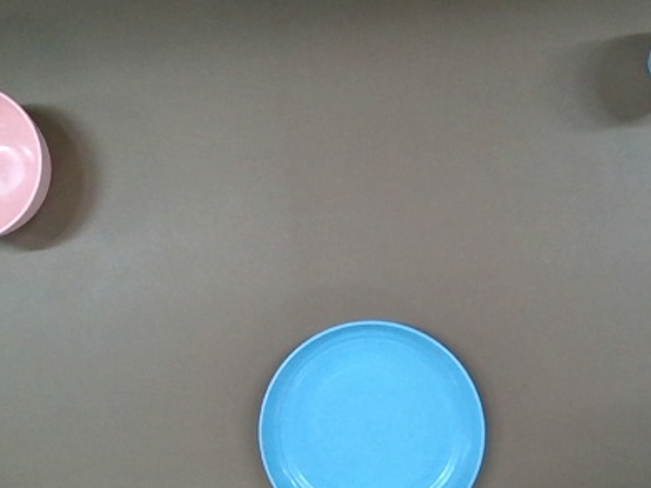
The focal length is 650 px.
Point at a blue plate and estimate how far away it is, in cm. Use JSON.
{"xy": [372, 418], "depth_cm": 58.5}
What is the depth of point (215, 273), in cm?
59.7
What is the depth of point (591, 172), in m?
0.579
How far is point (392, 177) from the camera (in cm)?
58.8
